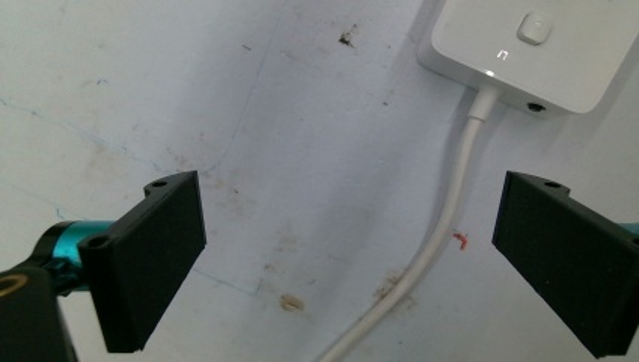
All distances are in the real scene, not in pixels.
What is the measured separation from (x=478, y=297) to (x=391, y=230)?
0.225ft

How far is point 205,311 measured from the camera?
0.22 m

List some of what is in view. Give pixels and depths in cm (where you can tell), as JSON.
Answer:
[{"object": "white power cord", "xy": [443, 227]}, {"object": "strip", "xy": [544, 52], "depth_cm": 15.2}]

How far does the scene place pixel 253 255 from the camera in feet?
0.68

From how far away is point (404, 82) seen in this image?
187 millimetres

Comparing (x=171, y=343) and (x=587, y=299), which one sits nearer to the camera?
(x=587, y=299)

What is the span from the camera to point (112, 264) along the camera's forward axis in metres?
0.06

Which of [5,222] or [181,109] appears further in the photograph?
[5,222]

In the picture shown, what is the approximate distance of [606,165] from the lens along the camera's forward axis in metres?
0.18

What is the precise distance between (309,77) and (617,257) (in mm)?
162

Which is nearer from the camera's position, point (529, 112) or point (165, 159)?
point (529, 112)

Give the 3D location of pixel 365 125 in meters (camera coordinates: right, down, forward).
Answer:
(0.027, -0.032, 0.192)

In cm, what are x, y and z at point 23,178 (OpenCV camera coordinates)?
(-19.7, -0.2, 21.6)

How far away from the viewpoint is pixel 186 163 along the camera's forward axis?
205mm

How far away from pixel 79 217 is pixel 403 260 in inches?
8.40

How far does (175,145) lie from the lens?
20.4 centimetres

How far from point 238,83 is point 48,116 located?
0.420 ft

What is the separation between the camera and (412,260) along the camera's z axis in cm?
20.0
